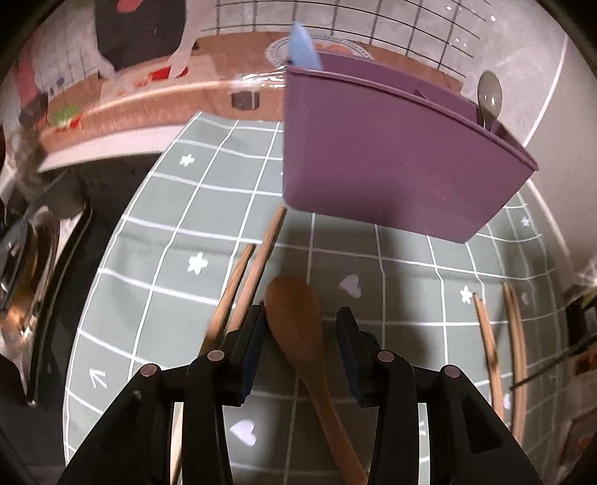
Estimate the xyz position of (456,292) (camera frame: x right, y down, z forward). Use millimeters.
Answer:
(120, 31, 144)

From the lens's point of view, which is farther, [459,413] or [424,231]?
[424,231]

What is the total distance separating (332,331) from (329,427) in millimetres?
56

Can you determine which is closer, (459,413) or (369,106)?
(459,413)

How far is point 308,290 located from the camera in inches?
4.92

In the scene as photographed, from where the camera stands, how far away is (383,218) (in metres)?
0.164

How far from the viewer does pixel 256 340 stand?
99mm

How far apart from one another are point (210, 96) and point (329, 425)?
319mm

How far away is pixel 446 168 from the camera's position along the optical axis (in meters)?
0.113

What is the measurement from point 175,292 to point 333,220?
0.121m

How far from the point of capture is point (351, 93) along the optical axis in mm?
89

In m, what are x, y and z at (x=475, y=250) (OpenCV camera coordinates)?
(0.166, -0.002, 0.170)

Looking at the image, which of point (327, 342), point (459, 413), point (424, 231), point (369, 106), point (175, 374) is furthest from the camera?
point (424, 231)

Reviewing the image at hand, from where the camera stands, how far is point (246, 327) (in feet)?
0.324

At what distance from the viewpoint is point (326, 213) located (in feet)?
0.555

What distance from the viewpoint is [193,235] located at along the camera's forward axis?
5.87 inches

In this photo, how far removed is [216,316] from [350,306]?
79mm

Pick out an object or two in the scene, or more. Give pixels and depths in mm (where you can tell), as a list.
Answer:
- metal spoon [490, 93]
- purple utensil holder [392, 157]: 117 mm
- green checked mat [168, 243]: 143 mm
- gas stove [22, 261]
- blue utensil [302, 49]
- wooden spoon [295, 313]: 114 mm
